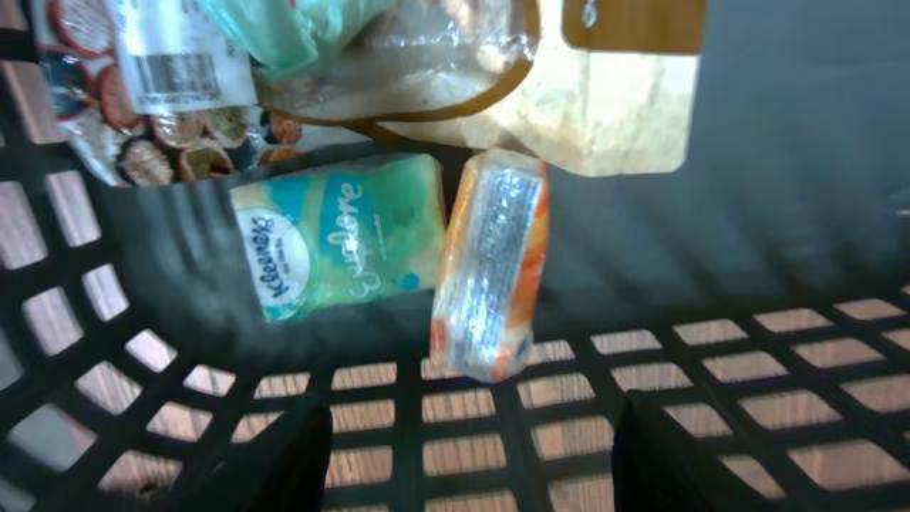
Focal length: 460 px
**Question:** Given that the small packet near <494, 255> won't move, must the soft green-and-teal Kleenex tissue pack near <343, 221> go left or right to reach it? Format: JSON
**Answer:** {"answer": "right"}

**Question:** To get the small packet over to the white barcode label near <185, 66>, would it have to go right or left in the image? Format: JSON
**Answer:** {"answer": "left"}

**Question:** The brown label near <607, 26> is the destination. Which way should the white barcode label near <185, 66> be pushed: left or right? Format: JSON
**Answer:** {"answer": "right"}

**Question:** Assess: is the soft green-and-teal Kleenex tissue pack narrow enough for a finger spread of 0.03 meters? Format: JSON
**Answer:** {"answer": false}

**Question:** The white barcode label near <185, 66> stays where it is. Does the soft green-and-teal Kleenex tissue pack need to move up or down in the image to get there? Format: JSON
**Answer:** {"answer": "up"}

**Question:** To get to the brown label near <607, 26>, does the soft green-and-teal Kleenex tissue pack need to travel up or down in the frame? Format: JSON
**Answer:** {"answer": "up"}

